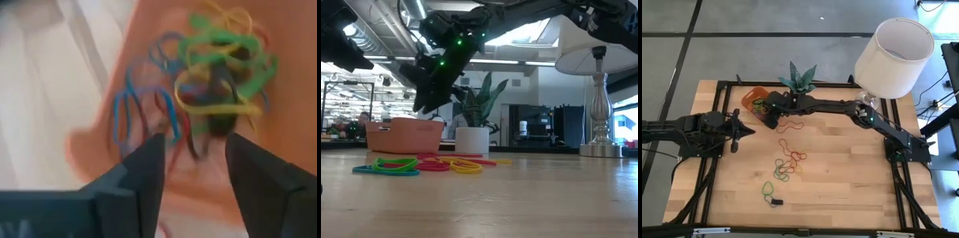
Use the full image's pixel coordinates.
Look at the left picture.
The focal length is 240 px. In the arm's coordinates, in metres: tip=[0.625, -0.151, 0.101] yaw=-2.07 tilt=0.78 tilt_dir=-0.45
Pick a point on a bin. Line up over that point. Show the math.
Bin: pixel (301, 85)
Spot straight below the gripper: (186, 175)
Error right in the picture ≈ 0.080 m
Error up in the picture ≈ 0.053 m
Picture right, in the arm's axes = (cos(yaw), sin(yaw)) = (cos(-2.07), sin(-2.07)) = (-0.479, -0.878)
Picture up, in the arm's axes = (-sin(yaw), cos(yaw)) = (0.878, -0.479)
Move = error right · picture right + error up · picture up = 0.080 · (-0.479, -0.878) + 0.053 · (0.878, -0.479) = (0.008, -0.096) m
Target = tip + move = (0.625, -0.151) + (0.008, -0.096) = (0.633, -0.247) m
Length of the move = √(0.008² + (-0.096)²) = 0.096 m
Lined up before moving (within 0.02 m)? 0.096 ≥ 0.02, so no
